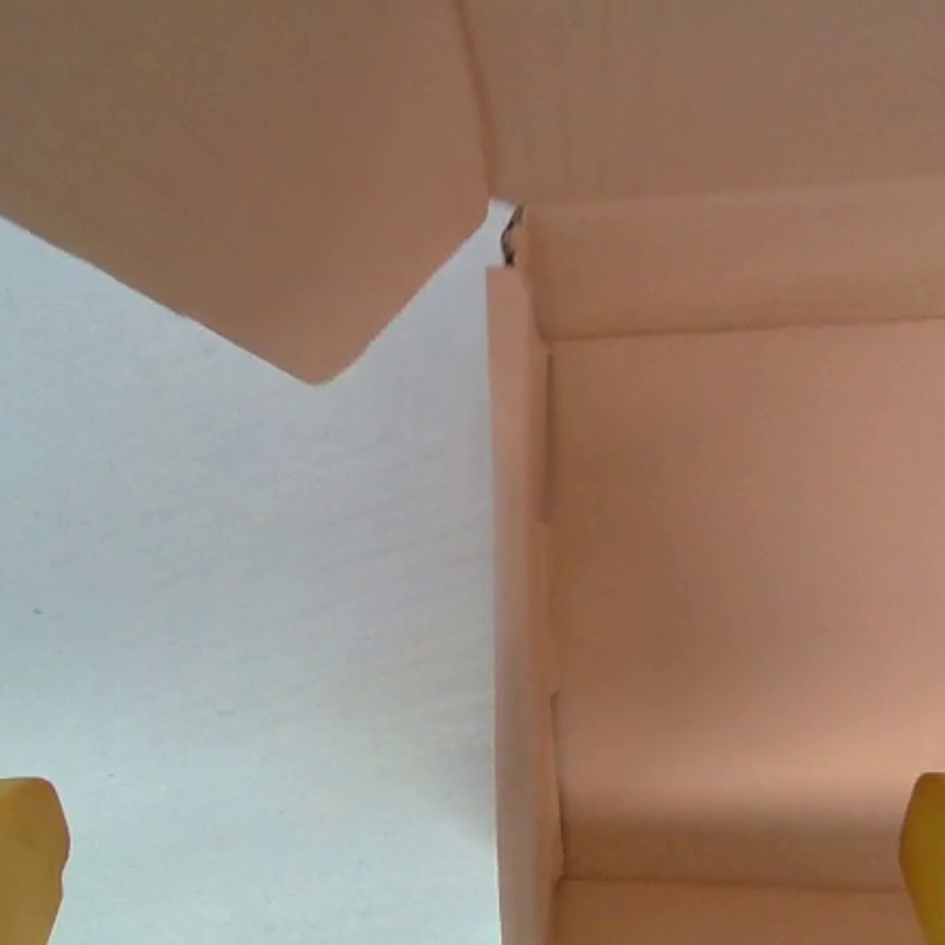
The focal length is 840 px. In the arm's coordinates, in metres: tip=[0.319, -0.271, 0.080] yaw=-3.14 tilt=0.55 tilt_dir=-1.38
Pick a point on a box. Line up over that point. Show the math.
Box: pixel (813, 321)
Going straight down, the gripper lands at: (504, 729)
Gap right in the picture ≈ 0.055 m
Gap up in the picture ≈ 0.072 m
Picture right, in the arm's axes = (cos(yaw), sin(yaw)) = (cos(-3.14), sin(-3.14)) = (-1.000, -0.002)
Picture up, in the arm's axes = (-sin(yaw), cos(yaw)) = (0.002, -1.000)
Move = gap right * picture right + gap up * picture up = 0.055 * (-1.000, -0.002) + 0.072 * (0.002, -1.000) = (-0.055, -0.072) m
Target = tip + move = (0.319, -0.271) + (-0.055, -0.072) = (0.264, -0.343) m
Distance to move = sqrt((-0.055)^2 + (-0.072)^2) = 0.091 m
Already lined up (within 0.02 m)? 0.091 >= 0.02, so no
